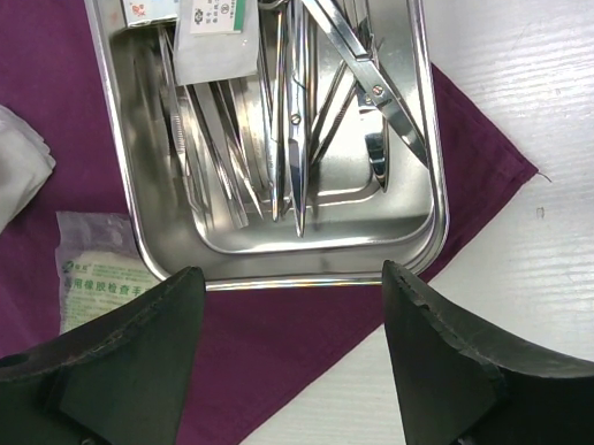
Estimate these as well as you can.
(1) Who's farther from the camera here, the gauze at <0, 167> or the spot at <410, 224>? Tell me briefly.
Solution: The gauze at <0, 167> is more distant.
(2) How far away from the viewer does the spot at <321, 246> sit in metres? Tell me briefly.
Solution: Approximately 0.249 m.
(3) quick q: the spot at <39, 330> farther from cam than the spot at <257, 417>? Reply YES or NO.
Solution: YES.
